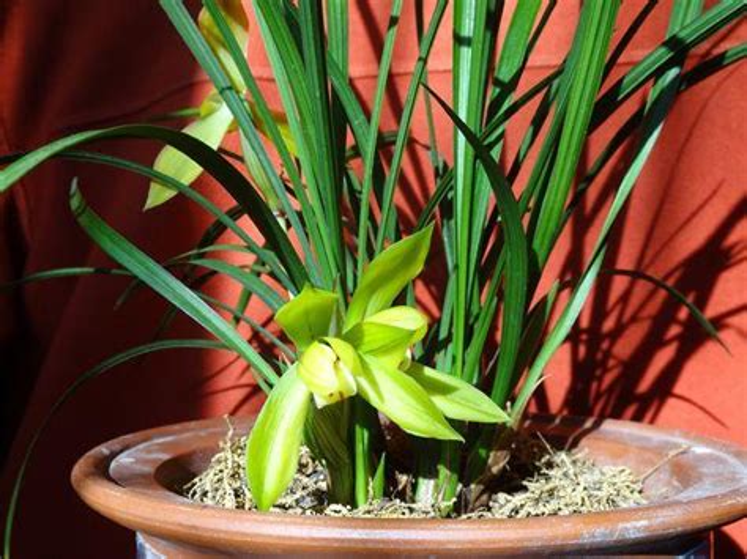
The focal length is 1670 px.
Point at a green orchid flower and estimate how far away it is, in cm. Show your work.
Location: (358, 369)
Endpoints: (248, 466), (431, 233)
Apparent size = √((431 - 248)² + (466 - 233)²) = 296 px
Physical size ≈ 6.7 cm
Distance = focal length × physical size / apparent size = 1670 × 6.7 / 296 = 37.8 cm
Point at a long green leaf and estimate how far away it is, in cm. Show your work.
Location: (164, 284)
Endpoints: (70, 202), (276, 378)
Apparent size = √((276 - 70)² + (378 - 202)²) = 271 px
Physical size ≈ 6.6 cm
Distance = focal length × physical size / apparent size = 1670 × 6.6 / 271 = 40.7 cm
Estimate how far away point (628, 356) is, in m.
0.536
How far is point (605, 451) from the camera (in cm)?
45.8
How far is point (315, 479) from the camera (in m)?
0.444
